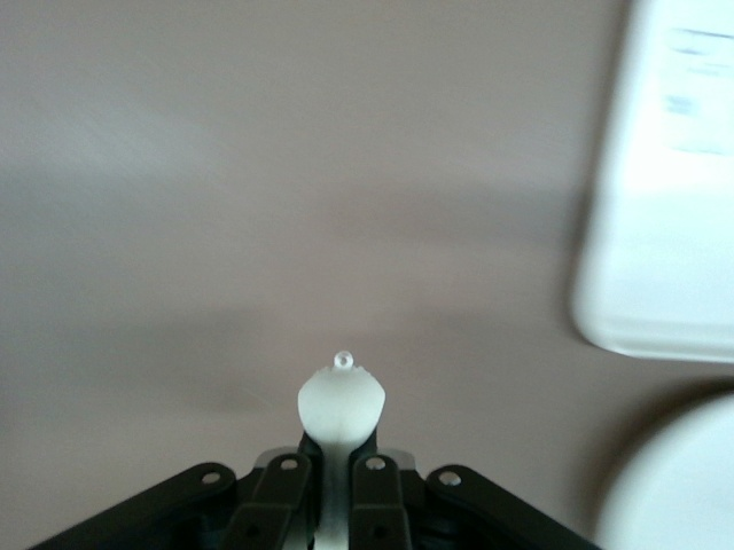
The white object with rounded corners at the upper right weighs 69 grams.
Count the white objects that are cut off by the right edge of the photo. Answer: There are two white objects cut off by the right edge.
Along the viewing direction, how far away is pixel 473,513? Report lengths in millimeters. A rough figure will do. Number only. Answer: 98
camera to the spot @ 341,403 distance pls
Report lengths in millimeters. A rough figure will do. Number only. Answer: 129
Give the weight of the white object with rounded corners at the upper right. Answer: 69 grams
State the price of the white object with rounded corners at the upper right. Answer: Can't tell from the photo.
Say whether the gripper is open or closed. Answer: Closed, or nearly so.
